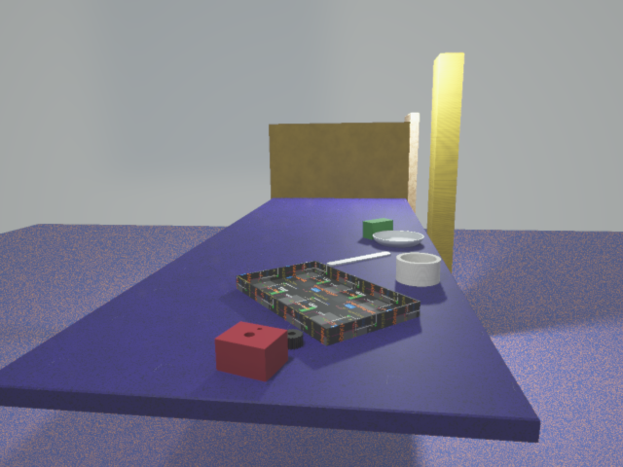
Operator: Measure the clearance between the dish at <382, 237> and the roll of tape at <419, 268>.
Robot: 224 mm.
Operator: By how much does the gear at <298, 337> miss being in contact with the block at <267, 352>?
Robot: 28 mm.
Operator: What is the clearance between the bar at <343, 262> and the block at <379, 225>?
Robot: 167 mm.
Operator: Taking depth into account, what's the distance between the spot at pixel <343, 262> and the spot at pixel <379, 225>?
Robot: 308 mm.
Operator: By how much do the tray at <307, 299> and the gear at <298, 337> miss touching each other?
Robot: 22 mm.
